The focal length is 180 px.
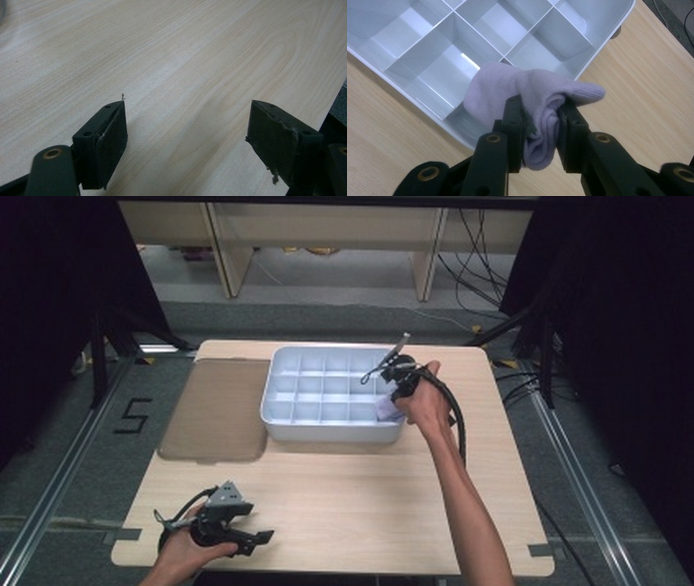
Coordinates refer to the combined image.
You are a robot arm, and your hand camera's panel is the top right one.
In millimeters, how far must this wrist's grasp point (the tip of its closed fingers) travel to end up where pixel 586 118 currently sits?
156

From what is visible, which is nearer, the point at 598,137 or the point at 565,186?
the point at 598,137

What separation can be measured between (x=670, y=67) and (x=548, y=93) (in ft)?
1.02

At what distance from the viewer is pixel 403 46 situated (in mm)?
196

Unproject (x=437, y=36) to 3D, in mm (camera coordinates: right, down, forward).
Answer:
(-78, -58, 168)

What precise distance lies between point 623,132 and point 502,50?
205mm

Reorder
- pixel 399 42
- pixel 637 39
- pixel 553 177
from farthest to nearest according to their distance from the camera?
pixel 637 39
pixel 553 177
pixel 399 42

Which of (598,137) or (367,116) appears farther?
(367,116)

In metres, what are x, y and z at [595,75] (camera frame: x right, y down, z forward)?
(0.107, -0.032, 0.252)

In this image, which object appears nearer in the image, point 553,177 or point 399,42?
point 399,42

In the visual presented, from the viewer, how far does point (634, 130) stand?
26.0 cm

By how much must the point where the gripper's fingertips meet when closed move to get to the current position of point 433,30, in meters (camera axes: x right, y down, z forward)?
(-0.085, -0.065, 0.042)

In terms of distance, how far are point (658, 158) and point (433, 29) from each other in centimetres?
34.0

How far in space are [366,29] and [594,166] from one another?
0.23 m

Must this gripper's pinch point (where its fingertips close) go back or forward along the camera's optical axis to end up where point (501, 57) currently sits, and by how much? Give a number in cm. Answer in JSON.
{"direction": "forward", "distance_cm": 5.8}

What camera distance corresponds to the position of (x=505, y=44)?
222mm

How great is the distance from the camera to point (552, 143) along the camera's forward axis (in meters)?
0.08

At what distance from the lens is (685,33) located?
120.5 centimetres

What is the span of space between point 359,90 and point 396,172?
0.10 meters

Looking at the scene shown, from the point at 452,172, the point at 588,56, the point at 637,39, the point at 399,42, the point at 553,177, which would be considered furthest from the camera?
the point at 637,39

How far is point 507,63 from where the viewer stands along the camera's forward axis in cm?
17.0

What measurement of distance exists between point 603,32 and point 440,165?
0.671 feet

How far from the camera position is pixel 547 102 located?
8.2cm

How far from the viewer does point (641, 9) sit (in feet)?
0.93

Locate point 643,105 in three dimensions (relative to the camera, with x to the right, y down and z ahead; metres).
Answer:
(0.186, 0.011, 0.267)

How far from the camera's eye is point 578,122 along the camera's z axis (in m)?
0.07

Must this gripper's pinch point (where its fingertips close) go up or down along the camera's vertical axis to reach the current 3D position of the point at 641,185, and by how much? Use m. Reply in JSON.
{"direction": "down", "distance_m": 0.016}
